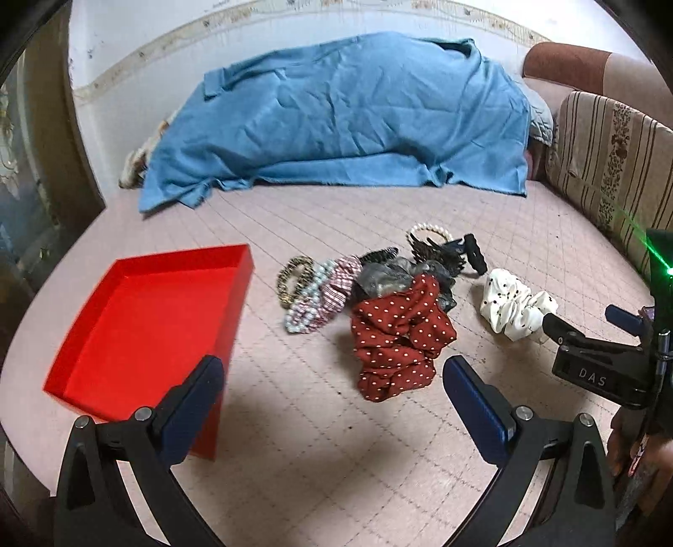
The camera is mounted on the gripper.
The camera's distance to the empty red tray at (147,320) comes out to 0.246 m.
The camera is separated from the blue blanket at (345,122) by 0.459 m.
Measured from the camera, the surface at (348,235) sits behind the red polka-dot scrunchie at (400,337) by 0.185 m.
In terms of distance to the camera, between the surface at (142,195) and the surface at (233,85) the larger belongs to the surface at (233,85).
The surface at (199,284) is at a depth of 0.288 m.
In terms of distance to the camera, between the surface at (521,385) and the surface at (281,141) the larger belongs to the surface at (281,141).
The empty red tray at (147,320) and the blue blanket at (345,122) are 0.494 m apart.
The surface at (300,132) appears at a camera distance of 0.469 m.
